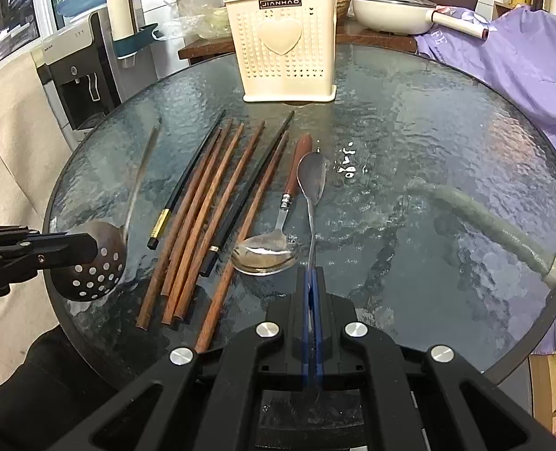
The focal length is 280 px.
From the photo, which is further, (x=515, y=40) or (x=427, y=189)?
(x=515, y=40)

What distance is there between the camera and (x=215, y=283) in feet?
0.63

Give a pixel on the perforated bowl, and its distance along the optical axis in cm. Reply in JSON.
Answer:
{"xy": [91, 274], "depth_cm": 15.2}

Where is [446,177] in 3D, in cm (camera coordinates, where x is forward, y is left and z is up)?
(23.2, -16.4, 4.5)

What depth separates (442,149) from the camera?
26.1cm

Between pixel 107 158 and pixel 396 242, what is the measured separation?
0.39 meters

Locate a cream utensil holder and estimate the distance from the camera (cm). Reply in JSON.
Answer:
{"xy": [285, 46], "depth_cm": 30.3}

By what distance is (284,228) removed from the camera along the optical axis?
0.22 metres

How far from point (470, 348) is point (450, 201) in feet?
0.44

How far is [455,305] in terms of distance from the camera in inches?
6.05

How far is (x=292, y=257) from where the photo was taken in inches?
7.02

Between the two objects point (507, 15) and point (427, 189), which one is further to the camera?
point (507, 15)

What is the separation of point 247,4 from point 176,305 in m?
0.34

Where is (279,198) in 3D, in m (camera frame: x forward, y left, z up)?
(0.242, -0.002, 0.024)

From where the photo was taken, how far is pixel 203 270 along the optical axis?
7.60 inches

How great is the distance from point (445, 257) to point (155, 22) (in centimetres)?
114.3

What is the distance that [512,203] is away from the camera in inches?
7.79

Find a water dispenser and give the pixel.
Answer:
(78,69)

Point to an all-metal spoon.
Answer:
(313, 182)

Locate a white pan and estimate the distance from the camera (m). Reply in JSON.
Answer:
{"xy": [389, 13], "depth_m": 0.588}

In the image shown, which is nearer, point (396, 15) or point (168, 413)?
point (168, 413)

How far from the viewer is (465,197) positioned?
0.21m
